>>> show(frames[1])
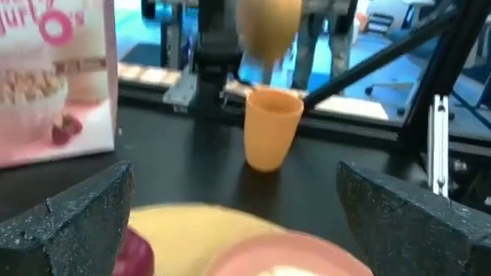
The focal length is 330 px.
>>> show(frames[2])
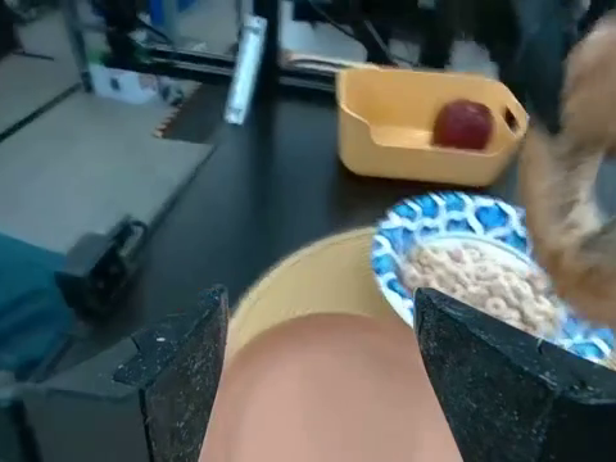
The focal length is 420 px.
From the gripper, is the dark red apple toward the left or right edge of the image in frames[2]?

right

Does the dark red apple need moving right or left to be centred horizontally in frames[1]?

right

